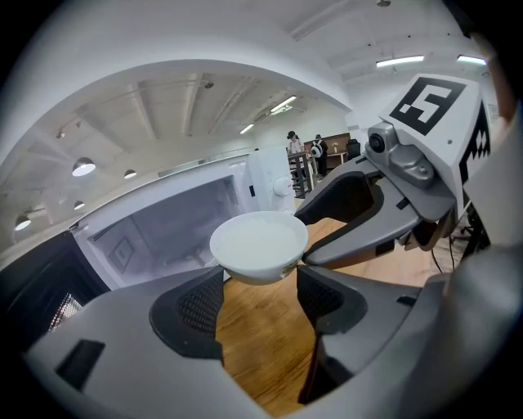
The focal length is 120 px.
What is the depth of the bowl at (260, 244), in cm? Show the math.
Actual span ~ 8.2 cm
Opposite edges: (210, 248), (306, 248)
Span in pixels = 306 - 210 = 96 px
Depth = focal length * actual span / span in pixels = 120 * 8.2 / 96 = 10.2 cm
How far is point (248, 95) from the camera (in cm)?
294.2
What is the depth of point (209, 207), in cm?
46.2
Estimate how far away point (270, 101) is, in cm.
343.7
